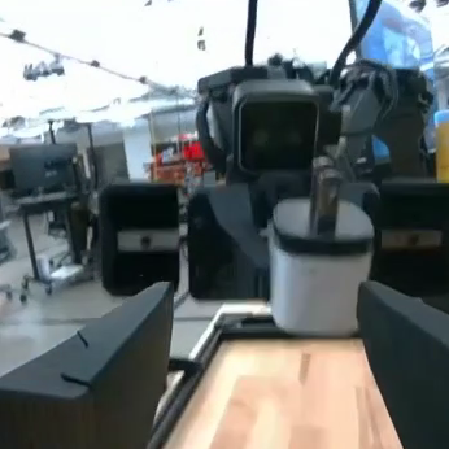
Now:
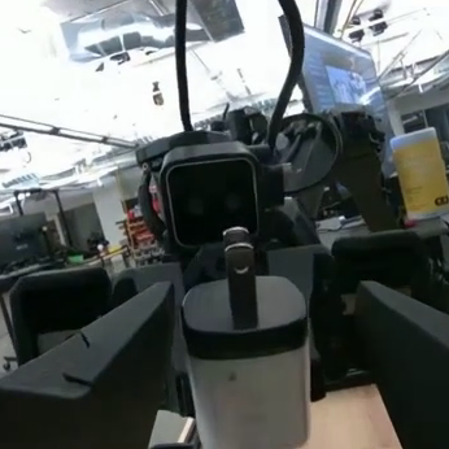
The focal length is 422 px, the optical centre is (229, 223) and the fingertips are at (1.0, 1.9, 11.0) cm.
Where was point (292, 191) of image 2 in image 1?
[346, 133]
